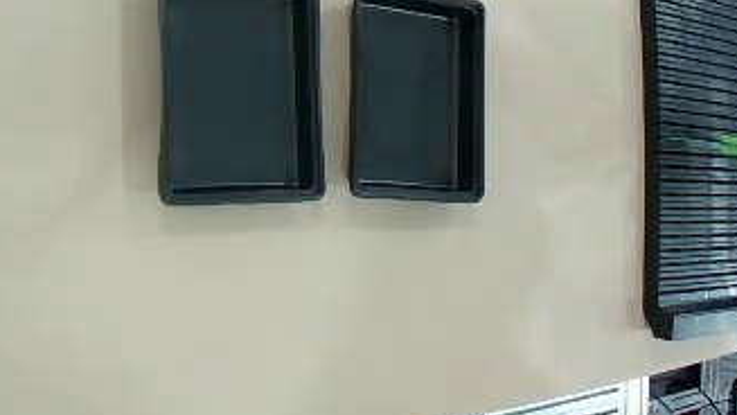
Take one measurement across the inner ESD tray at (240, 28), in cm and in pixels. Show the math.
Physical size ≈ 13.1 cm
Opposite edges: (162, 84), (320, 83)
Size in the image = √((320 − 162)² + (84 − 83)²) = 158 px
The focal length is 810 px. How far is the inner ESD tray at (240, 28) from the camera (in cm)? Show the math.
Depth = focal length × physical size / size in the image = 810 × 13.1 / 158 = 67.2 cm
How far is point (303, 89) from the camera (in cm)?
67.4
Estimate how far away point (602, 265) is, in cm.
83.7
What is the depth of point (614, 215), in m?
0.842
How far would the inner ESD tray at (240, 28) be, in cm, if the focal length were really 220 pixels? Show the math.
Depth = focal length × physical size / size in the image = 220 × 13.1 / 158 = 18.2 cm
